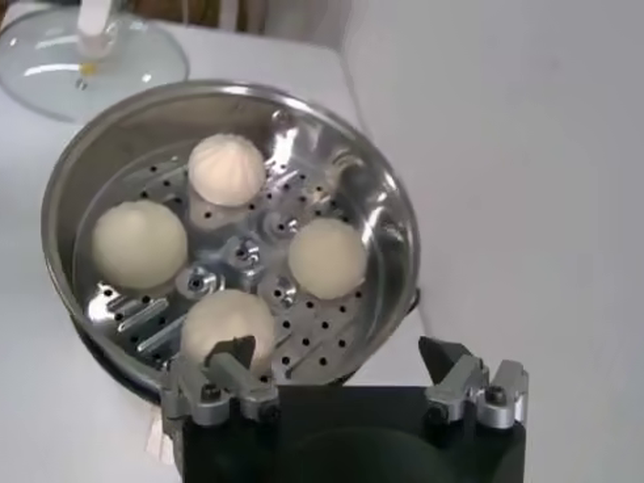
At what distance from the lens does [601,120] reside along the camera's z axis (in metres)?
0.354

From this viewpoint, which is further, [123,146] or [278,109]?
[278,109]

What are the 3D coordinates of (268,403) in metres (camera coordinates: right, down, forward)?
(-0.019, 0.056, 0.148)

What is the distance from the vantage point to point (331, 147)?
446 mm

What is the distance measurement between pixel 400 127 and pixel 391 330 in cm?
43.2

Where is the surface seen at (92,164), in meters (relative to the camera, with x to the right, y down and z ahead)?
(-0.195, -0.065, 0.360)

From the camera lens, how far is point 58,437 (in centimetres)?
40.9

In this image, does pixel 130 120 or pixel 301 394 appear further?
pixel 130 120

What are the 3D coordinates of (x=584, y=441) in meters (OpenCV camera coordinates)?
(0.228, 0.174, 0.372)

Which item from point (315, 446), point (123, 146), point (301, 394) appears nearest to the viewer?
point (315, 446)

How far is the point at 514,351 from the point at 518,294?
6.0 centimetres

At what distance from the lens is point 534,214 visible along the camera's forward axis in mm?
423

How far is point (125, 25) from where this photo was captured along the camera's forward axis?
0.758 metres

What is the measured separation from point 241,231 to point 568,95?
0.324m

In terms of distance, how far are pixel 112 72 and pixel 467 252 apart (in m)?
0.616

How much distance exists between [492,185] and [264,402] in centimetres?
40.9

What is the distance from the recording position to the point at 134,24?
76.8 cm

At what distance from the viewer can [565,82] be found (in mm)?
386

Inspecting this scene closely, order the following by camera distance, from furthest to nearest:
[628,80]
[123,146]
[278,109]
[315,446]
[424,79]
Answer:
[424,79] → [278,109] → [123,146] → [628,80] → [315,446]

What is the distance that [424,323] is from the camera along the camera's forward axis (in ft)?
1.947

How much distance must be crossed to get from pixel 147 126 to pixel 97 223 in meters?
0.108

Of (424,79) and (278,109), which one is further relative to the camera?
(424,79)

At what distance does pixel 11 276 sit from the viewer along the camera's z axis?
1.581 ft
